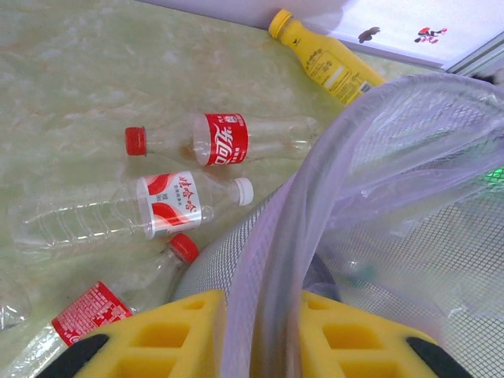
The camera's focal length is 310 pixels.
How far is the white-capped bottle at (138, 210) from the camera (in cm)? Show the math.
Actual size ≈ 23.9 cm
Edges: (11, 232), (252, 191)
Size in pixels = sqrt((252 - 11)^2 + (232 - 191)^2) = 244 px
Depth = focal length * actual size / size in pixels = 310 * 23.9 / 244 = 30.4 cm
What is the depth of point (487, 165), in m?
0.20
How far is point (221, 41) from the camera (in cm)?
46.2
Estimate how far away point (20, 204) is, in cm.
29.6
